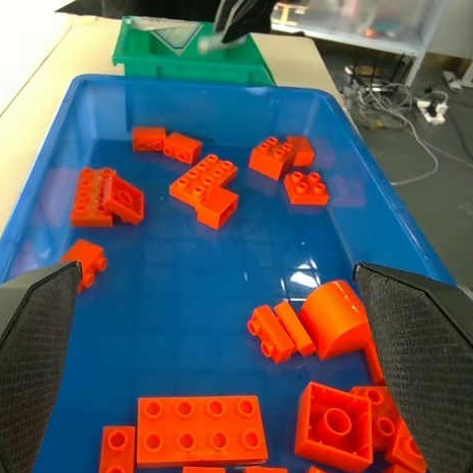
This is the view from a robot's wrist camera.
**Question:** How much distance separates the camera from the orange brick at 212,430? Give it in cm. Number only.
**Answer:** 18.1

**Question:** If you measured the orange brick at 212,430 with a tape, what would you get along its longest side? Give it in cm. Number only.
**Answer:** 5.8

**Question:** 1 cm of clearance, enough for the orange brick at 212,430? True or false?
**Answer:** false

